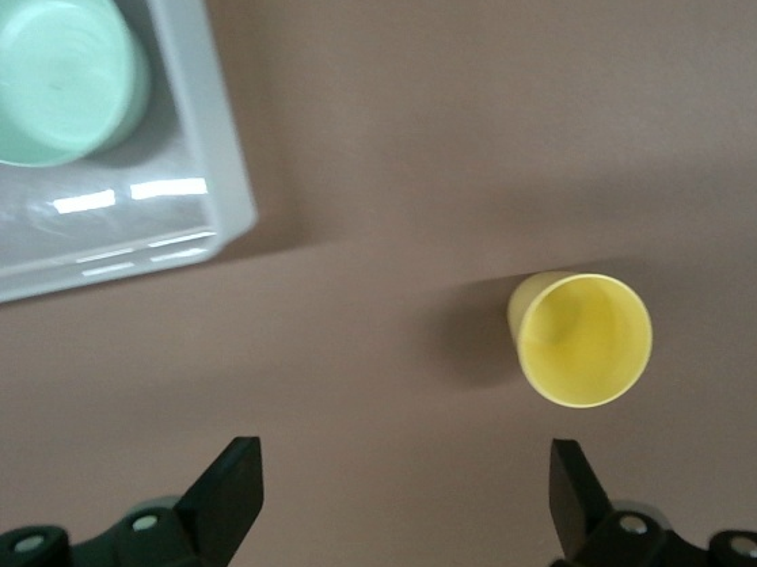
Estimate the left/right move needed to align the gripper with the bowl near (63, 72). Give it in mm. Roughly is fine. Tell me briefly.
From here, 229 mm to the left.
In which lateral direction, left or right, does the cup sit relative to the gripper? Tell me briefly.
Looks like right.
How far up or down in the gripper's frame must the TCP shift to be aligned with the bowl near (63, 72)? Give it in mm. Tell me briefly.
The gripper should go 175 mm up.
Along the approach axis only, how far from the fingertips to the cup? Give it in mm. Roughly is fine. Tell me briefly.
201 mm in the pointing direction.
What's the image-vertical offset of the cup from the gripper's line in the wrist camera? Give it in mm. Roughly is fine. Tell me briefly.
Should be 1 mm up.
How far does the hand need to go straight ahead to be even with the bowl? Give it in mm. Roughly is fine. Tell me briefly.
183 mm.
